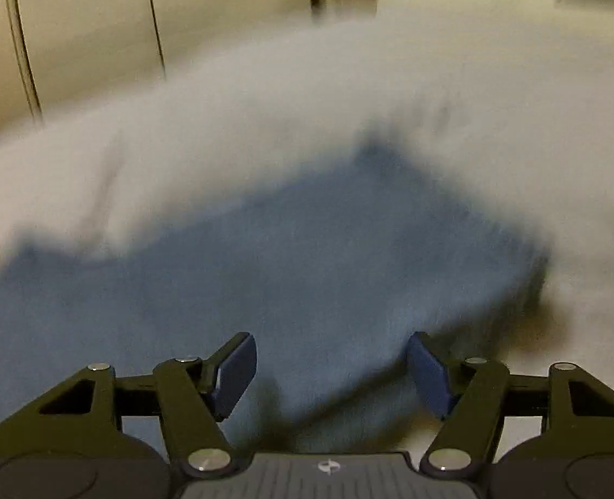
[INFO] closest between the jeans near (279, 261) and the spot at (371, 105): The jeans near (279, 261)
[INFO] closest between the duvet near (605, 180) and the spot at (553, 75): The duvet near (605, 180)
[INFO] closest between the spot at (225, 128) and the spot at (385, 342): The spot at (385, 342)
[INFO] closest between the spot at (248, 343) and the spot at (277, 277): The spot at (248, 343)
